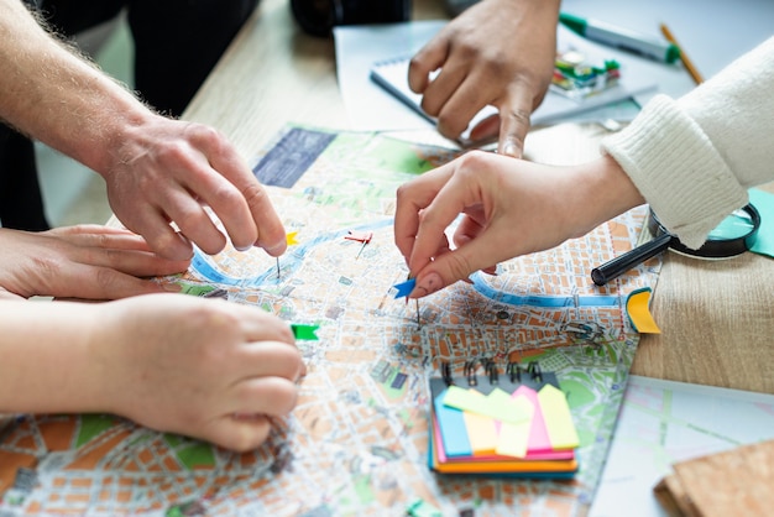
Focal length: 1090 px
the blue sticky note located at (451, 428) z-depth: 24 inches
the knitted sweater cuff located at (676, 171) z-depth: 27 inches
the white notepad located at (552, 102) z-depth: 36 inches
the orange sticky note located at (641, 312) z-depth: 27 inches
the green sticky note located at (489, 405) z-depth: 24 inches
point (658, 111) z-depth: 27 inches
